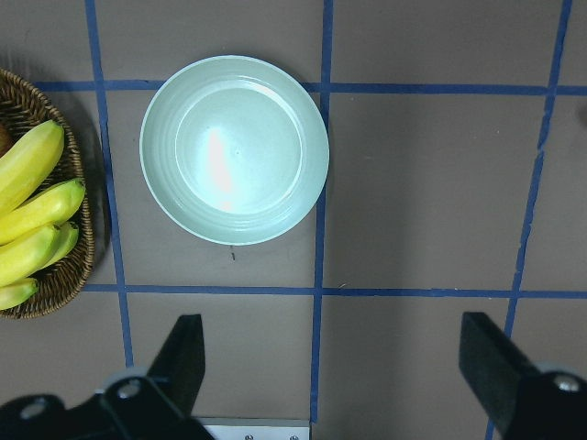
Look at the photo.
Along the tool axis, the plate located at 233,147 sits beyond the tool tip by 32.4 cm.
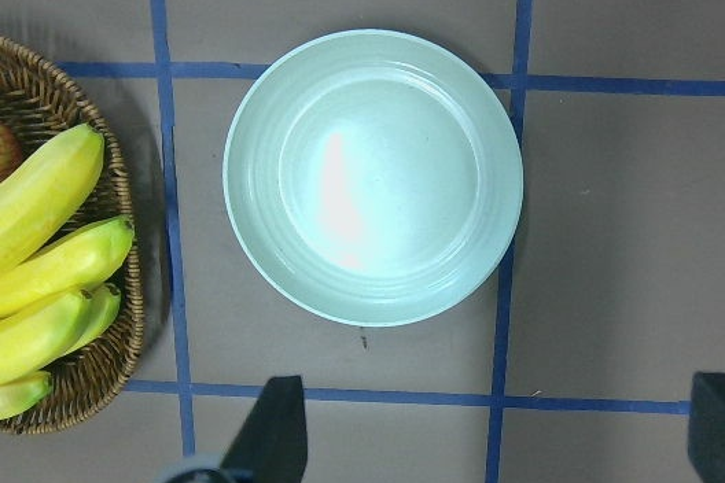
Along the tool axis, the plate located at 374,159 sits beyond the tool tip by 29.3 cm.
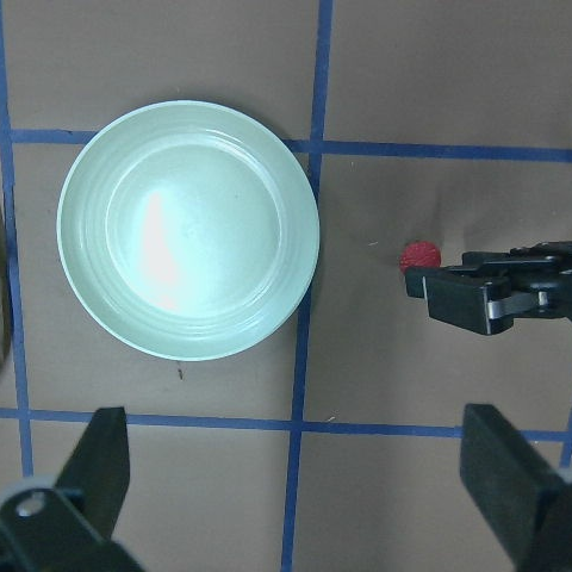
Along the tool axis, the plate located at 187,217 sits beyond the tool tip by 29.0 cm.
